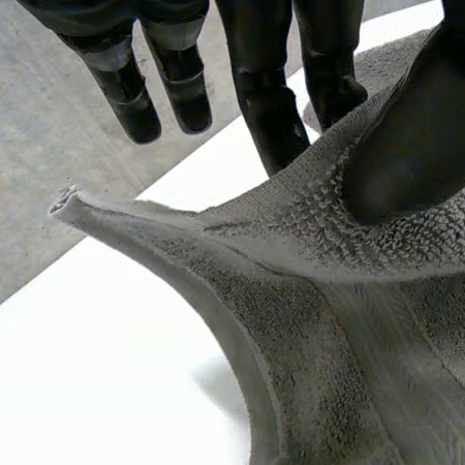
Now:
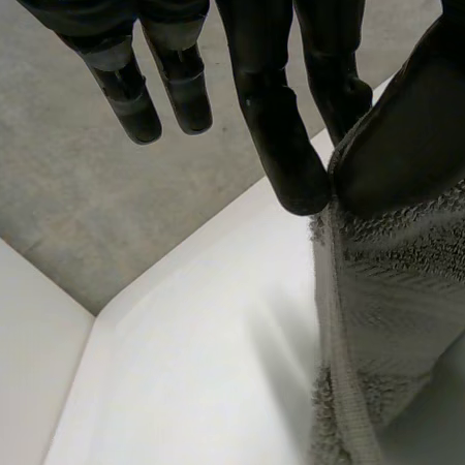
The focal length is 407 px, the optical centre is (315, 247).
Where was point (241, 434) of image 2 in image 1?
out of view
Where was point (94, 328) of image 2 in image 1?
out of view
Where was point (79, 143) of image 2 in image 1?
out of view
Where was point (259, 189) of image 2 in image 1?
[33, 291]
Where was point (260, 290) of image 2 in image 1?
[6, 440]
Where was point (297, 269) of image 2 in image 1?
[51, 407]
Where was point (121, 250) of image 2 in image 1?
out of view
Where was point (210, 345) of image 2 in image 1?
out of view
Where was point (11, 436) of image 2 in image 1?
out of view
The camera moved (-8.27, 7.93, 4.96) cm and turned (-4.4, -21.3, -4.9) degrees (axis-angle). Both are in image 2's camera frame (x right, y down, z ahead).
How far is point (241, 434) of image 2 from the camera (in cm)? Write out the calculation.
Match in image 1: out of view, so can't triangulate
Depth ≈ 27.2 cm
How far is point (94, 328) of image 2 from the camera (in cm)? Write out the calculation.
Match in image 1: out of view, so can't triangulate
Depth ≈ 60.1 cm
